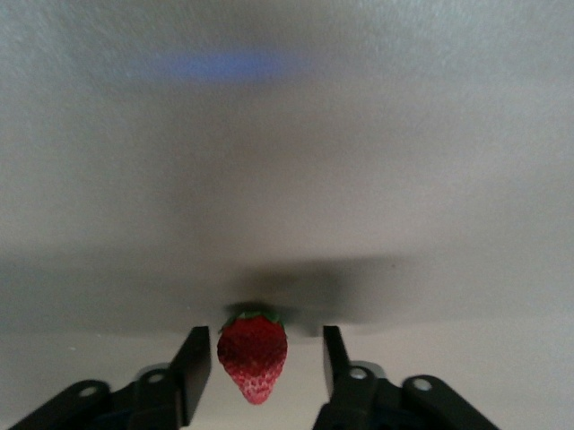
<question>For this image, determine the depth of the red strawberry.</question>
<answer>14.7 cm</answer>
<question>To pick up the red strawberry, how wide is it across?</question>
<answer>2.9 cm</answer>
